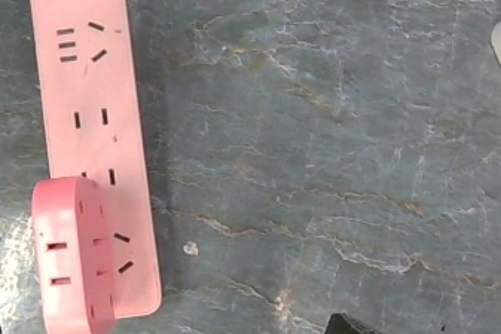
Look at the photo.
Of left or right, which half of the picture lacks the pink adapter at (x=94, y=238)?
Right

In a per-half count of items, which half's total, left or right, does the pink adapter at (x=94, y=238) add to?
Left

